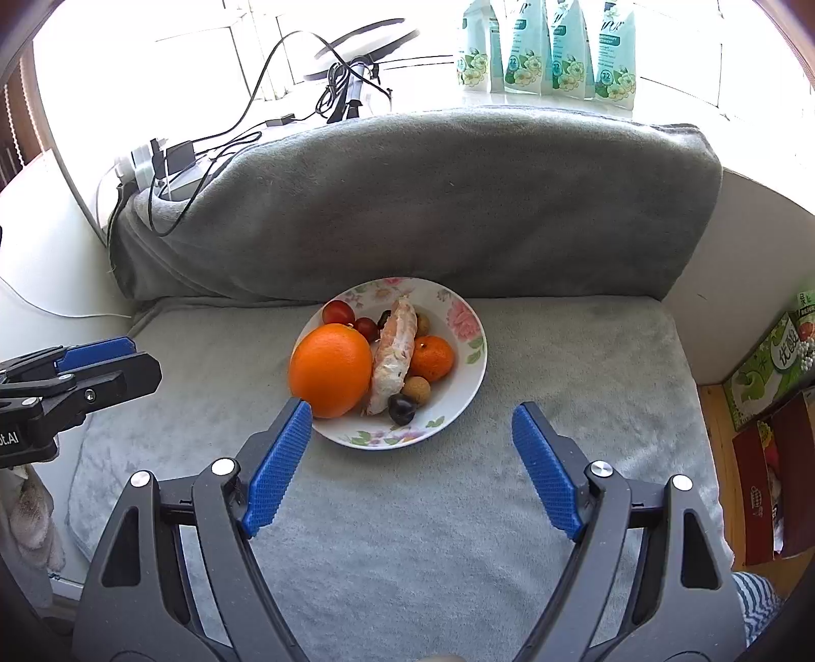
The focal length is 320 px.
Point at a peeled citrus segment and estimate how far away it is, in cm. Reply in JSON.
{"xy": [395, 356], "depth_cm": 24.3}
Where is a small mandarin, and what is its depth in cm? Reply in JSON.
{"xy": [432, 357], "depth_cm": 25.2}
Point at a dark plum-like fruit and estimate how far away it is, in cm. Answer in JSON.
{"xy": [402, 409], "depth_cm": 23.1}
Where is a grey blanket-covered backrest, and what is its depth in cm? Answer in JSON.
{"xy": [433, 203], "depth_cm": 25.1}
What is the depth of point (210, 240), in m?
0.281
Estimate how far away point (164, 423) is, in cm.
28.4
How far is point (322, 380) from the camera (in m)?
0.214
